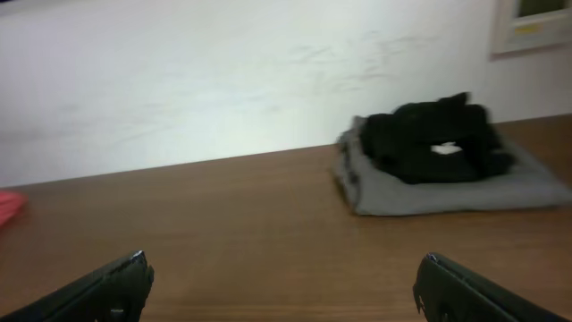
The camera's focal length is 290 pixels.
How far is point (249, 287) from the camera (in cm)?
33.2
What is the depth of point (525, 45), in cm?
50.5
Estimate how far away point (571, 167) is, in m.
0.418
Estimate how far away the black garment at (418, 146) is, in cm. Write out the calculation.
Physical span ~ 18.7 cm
Edges: (368, 156), (494, 131)
Apparent span = sqrt((494 - 368)**2 + (156 - 131)**2) = 128 px
Distance from the camera = focal length * physical span / apparent span = 290 * 18.7 / 128 = 42.4 cm
